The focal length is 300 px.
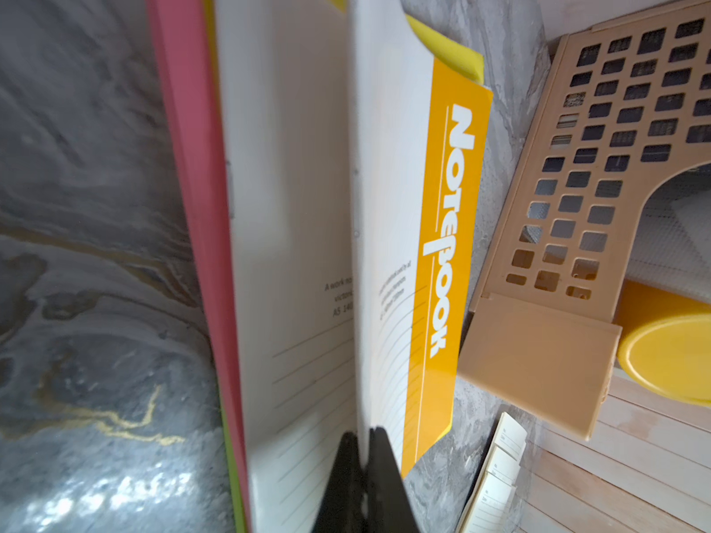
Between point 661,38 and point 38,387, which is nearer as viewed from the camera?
point 38,387

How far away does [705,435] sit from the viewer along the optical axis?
1.993ft

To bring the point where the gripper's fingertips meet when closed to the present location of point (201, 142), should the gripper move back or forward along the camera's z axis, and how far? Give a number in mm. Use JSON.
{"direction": "back", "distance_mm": 24}

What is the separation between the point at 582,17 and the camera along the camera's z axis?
26.1 cm

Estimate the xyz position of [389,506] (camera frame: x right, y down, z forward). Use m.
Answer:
(0.007, 0.048, 0.063)

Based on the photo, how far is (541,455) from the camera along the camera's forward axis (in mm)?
759

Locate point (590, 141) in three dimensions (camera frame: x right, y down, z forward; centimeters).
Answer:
(18.7, -9.2, 23.3)

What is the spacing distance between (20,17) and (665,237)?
1.073 ft

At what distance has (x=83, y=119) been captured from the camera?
0.234ft

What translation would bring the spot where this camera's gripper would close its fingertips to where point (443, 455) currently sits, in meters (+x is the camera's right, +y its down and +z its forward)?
(0.076, 0.105, 0.167)

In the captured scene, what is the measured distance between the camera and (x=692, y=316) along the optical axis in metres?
0.19

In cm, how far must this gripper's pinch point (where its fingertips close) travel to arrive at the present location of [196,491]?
6.4

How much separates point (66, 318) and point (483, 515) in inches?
18.10

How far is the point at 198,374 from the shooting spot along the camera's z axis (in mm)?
99

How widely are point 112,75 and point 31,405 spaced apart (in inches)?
3.01

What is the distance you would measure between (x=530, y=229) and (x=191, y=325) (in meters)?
0.25

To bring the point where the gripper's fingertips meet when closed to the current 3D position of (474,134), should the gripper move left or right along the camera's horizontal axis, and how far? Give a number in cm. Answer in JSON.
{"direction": "right", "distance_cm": 5.7}

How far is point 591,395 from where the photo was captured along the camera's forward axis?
177 millimetres

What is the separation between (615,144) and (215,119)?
0.927 ft

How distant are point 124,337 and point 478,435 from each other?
35.3 cm

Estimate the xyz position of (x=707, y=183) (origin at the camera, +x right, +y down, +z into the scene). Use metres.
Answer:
(0.252, -0.056, 0.207)

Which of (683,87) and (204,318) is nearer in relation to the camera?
(204,318)

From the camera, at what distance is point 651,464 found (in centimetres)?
64.3

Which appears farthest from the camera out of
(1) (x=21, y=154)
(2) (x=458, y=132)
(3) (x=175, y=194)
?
(2) (x=458, y=132)

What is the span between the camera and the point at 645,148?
0.21 m

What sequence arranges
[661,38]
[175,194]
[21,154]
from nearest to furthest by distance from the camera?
[21,154]
[175,194]
[661,38]

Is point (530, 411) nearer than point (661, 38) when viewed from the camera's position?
Yes
